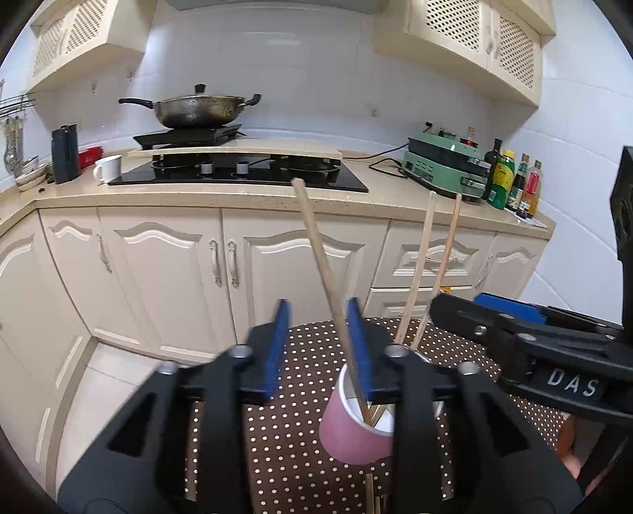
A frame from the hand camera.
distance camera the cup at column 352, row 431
5in
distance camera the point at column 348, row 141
39in
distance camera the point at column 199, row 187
20in
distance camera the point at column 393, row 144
40in
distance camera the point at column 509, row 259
27in
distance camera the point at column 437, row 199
26in
